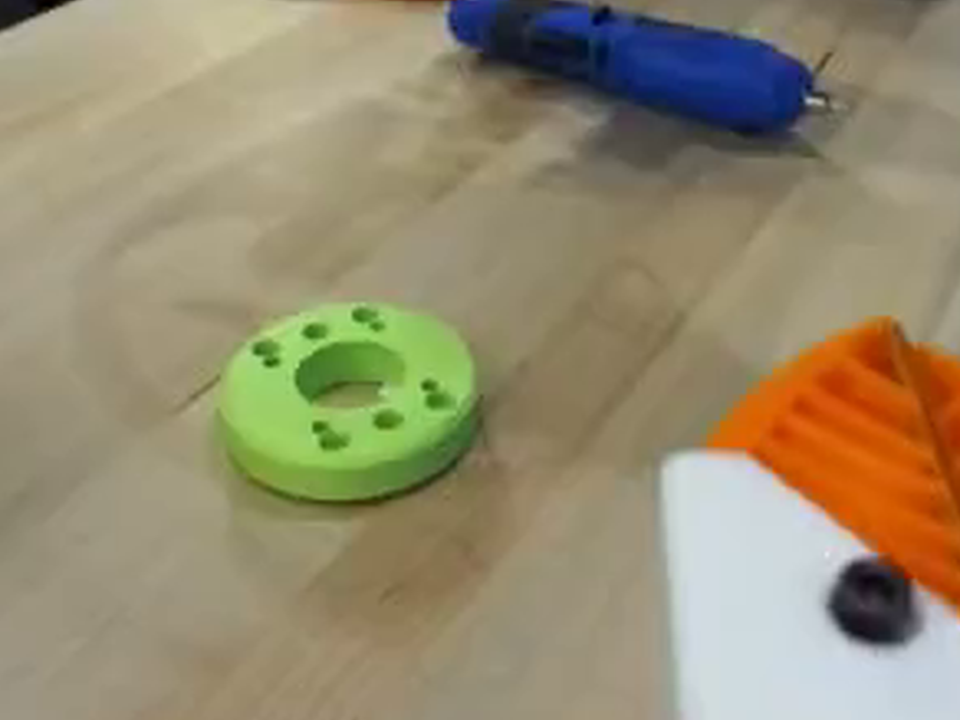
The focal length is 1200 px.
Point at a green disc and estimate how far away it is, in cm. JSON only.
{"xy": [346, 383], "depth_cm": 43.3}
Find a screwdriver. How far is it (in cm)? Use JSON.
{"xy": [715, 77], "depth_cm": 58.9}
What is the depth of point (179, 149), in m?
0.577
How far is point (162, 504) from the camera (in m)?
0.387
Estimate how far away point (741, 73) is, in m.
0.584
